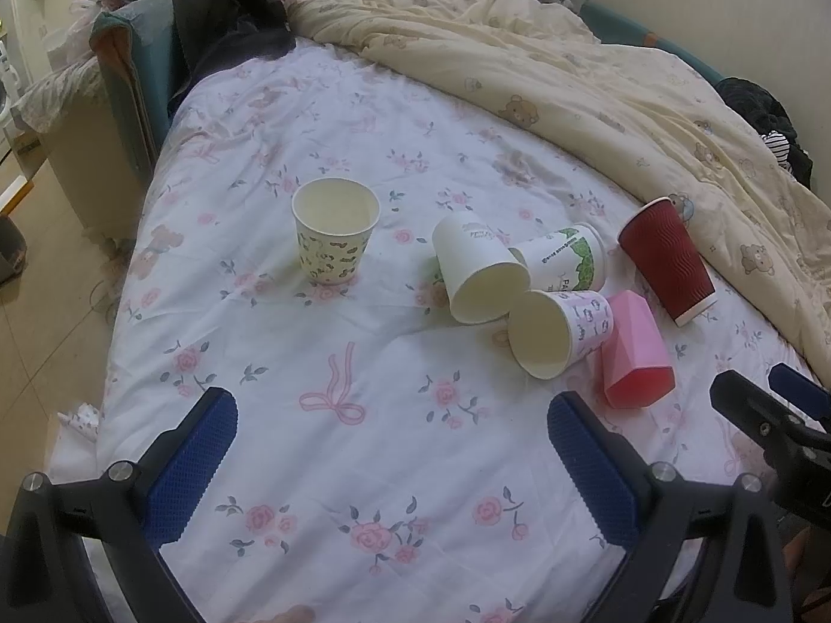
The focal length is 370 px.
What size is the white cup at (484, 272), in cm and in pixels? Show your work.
True size: about 9.4 cm
Edge pixels: (469, 212), (496, 318)
Size in the image = sqrt((496 - 469)^2 + (318 - 212)^2) = 109 px
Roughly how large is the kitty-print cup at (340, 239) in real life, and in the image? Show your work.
True size: about 8.9 cm
Edge pixels: (331, 177), (347, 281)
Size in the image = sqrt((347 - 331)^2 + (281 - 177)^2) = 105 px
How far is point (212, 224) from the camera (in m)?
0.323
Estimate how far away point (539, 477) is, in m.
0.224
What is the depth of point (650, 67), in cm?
63.1
